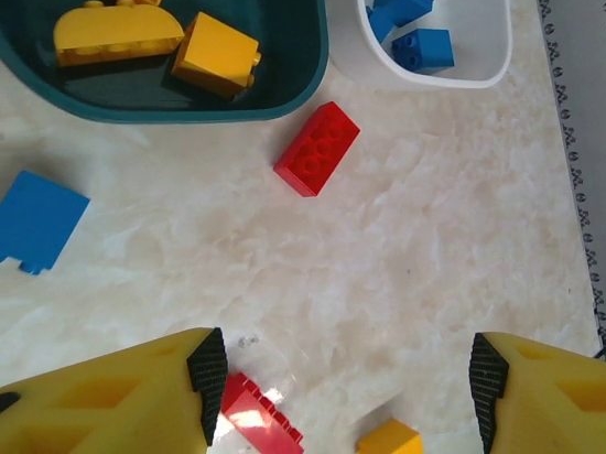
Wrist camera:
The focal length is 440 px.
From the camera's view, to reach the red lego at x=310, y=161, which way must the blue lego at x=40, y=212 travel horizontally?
Right
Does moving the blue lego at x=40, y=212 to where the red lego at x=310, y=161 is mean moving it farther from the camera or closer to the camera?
Farther
